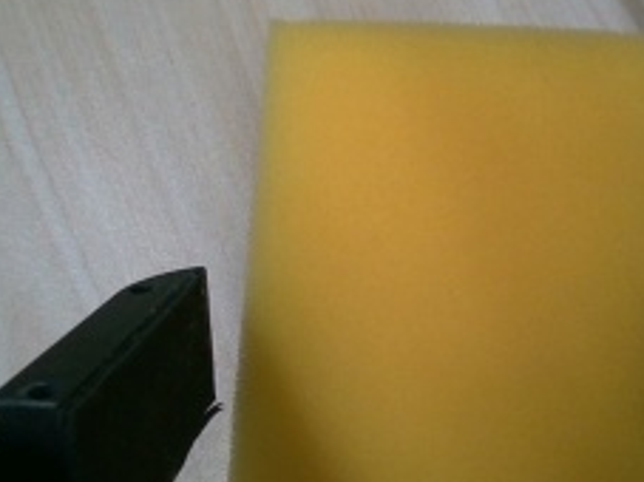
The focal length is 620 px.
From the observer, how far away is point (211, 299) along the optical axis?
0.432 ft

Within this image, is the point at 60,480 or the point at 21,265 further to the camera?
the point at 21,265

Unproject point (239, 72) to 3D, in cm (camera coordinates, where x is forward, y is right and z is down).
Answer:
(13.9, -1.7, -3.7)

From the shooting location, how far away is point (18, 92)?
5.72 inches

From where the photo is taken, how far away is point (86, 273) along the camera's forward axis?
13.6cm

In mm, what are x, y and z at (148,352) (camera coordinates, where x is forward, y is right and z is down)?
(77, -20, 13)

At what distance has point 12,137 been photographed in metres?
0.143

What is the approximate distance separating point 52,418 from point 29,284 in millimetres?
84

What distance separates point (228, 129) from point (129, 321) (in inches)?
2.67

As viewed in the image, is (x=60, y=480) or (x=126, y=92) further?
(x=126, y=92)

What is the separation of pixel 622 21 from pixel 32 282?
0.138 metres

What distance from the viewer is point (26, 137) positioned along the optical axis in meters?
0.143

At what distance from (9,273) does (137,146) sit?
37 millimetres

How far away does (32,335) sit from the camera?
0.442 feet

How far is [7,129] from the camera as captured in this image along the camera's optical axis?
0.473 feet

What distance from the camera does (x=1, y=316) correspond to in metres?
0.136
